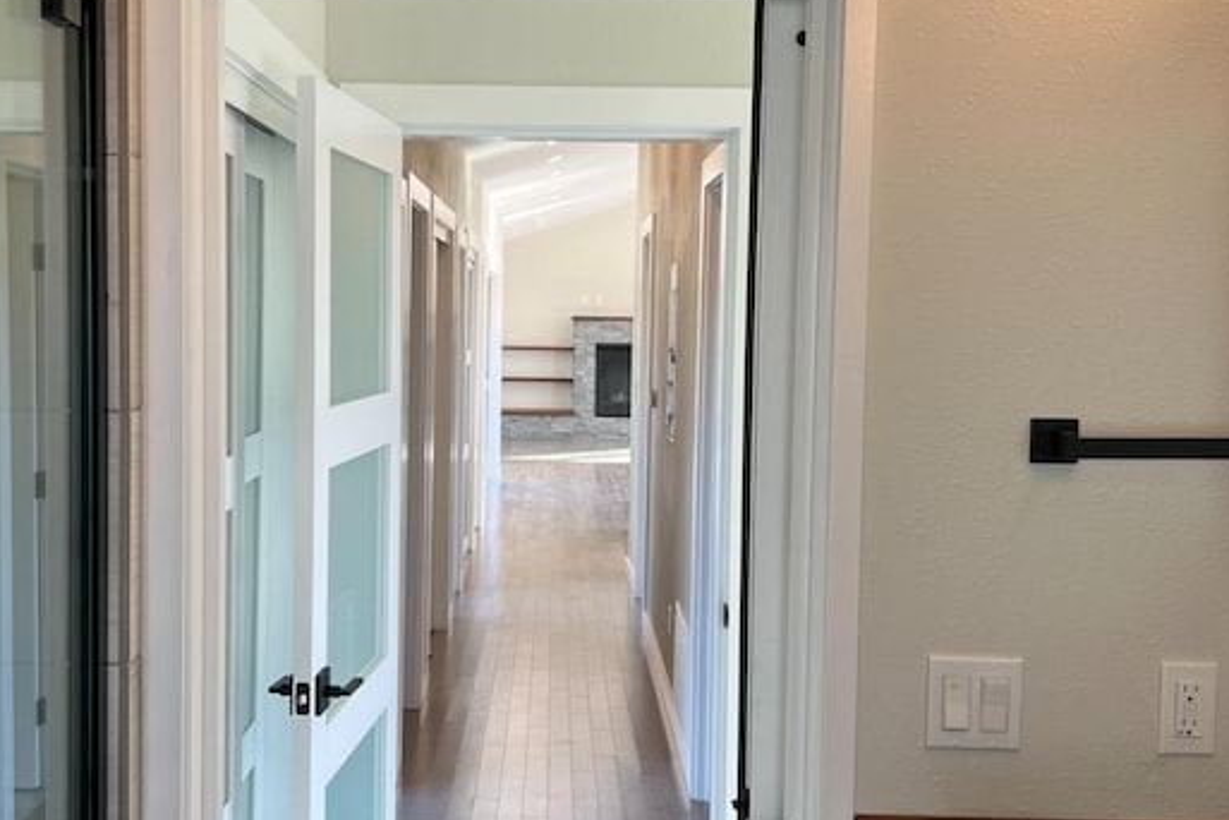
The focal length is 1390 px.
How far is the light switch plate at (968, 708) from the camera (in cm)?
171.1
